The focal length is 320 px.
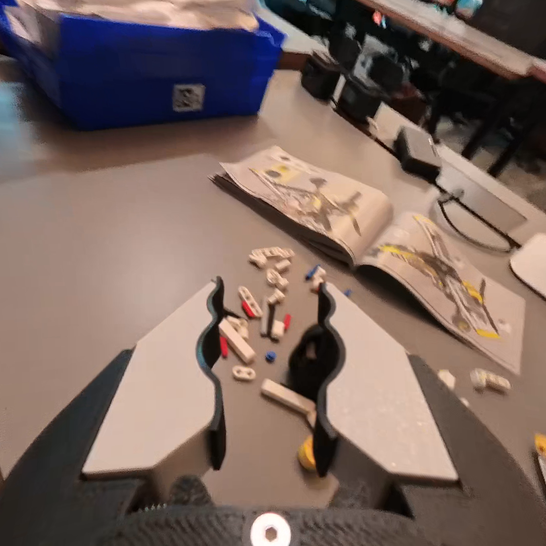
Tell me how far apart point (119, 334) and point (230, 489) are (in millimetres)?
126

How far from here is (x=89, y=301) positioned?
0.769 feet

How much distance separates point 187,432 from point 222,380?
0.158m

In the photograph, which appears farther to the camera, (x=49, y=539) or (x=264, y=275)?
(x=264, y=275)

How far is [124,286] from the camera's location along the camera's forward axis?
0.251 metres

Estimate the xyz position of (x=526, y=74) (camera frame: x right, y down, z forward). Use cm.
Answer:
(102.5, -79.3, 142.9)

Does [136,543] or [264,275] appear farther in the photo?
[264,275]

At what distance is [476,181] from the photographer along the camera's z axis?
1.920 ft

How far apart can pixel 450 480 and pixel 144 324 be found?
0.217 metres

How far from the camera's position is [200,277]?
0.277 meters

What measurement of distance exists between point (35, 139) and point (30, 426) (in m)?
0.301

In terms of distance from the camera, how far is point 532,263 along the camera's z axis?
43.2 centimetres

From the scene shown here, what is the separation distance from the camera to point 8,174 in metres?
0.304

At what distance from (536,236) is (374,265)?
343mm

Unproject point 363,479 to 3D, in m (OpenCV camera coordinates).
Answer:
(0.019, 0.043, 0.062)

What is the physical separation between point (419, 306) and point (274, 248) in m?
0.156

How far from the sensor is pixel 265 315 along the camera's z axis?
262 millimetres

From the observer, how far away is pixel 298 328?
10.45 inches

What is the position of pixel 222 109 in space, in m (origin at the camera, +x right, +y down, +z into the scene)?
(-0.071, -0.224, 0.483)

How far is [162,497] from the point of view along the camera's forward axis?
0.197 feet
